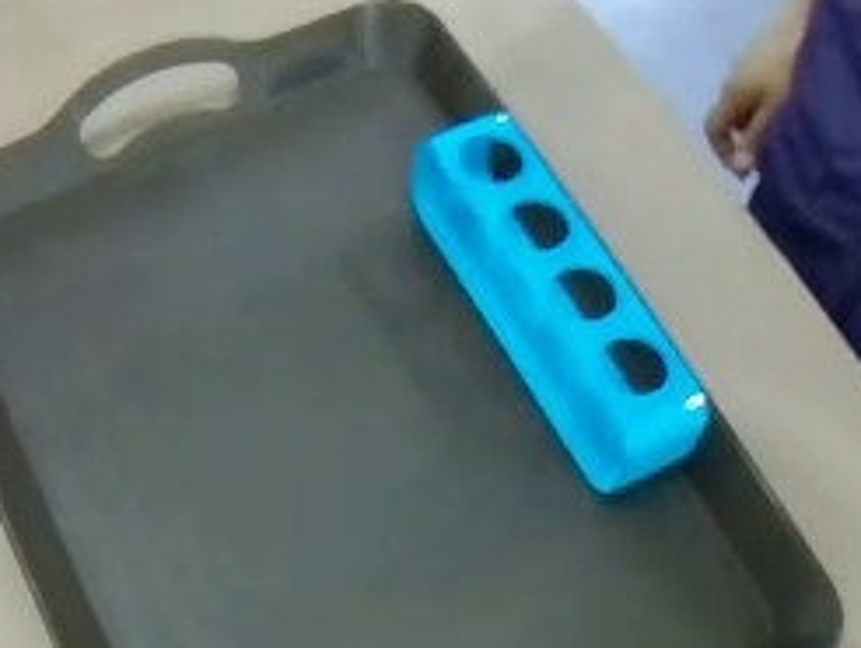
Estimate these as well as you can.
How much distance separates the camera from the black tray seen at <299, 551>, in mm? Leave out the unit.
523

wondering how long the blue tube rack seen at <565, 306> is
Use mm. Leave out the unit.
174

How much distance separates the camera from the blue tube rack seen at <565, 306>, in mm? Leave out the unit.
511

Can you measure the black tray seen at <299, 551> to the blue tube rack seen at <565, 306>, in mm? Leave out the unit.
148

